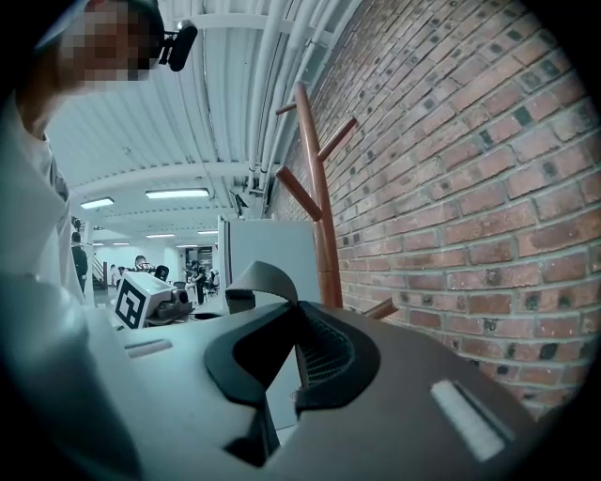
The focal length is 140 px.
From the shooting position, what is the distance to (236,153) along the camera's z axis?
1913 millimetres

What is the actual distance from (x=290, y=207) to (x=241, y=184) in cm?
184.6

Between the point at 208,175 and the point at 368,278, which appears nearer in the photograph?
the point at 368,278

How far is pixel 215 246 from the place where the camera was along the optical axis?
4034 mm

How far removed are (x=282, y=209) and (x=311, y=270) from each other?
1281mm

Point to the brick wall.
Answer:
[470,170]

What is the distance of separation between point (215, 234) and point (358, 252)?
4.41 meters

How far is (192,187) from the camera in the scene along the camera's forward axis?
2520 mm

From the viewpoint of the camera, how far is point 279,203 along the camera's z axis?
82.12 inches

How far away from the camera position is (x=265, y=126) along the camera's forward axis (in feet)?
4.74

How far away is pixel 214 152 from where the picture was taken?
69.83 inches

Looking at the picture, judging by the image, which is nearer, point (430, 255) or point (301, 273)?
point (430, 255)

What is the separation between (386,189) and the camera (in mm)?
433

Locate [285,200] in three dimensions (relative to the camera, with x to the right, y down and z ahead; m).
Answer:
(-0.206, -0.471, 1.772)

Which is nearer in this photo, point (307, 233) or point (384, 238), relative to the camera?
point (384, 238)

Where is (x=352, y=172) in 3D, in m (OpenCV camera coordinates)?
(0.231, -0.291, 0.583)

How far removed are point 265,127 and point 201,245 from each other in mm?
3973

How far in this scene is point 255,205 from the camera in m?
3.12
